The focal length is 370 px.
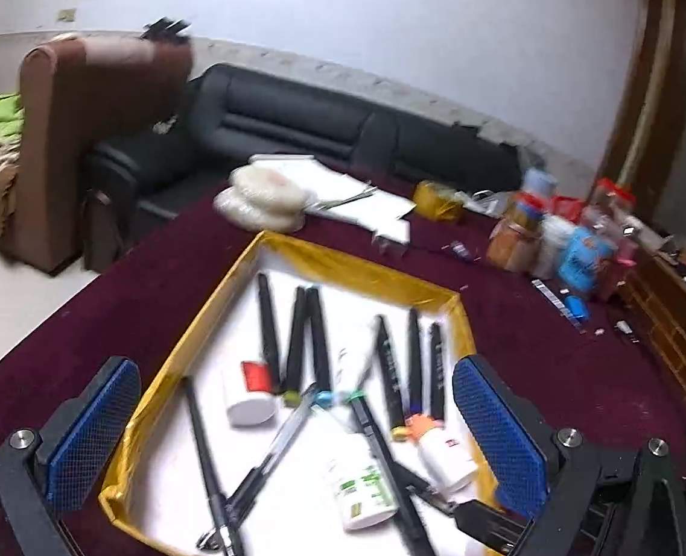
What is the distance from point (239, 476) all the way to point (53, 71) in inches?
46.91

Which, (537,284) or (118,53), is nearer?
(537,284)

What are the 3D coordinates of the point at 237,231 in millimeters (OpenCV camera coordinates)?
(-127, -57, 435)

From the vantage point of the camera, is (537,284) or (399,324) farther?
(537,284)

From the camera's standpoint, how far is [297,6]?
4.668 feet

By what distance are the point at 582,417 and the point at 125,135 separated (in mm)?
1634

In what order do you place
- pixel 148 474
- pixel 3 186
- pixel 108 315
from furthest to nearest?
pixel 3 186 > pixel 108 315 > pixel 148 474

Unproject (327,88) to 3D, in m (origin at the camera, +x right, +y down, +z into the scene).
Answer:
(-0.054, -0.910, 1.627)

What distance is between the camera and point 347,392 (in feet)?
0.872

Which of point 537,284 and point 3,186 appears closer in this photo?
point 537,284

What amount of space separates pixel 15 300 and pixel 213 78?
127.3cm

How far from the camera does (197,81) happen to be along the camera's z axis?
143.7cm

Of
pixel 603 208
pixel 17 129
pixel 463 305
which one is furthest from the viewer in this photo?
pixel 17 129

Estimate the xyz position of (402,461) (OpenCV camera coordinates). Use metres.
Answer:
(0.046, 0.132, 0.243)

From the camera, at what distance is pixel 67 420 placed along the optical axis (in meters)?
0.066

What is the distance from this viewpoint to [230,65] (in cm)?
149.0

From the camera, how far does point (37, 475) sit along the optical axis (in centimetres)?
5.0

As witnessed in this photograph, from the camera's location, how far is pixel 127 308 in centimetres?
27.0

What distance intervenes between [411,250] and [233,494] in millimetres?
436

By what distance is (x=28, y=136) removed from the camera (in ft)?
2.698

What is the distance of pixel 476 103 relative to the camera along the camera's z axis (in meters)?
1.612

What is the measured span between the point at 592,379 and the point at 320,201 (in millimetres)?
479

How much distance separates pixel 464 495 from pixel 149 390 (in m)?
0.221
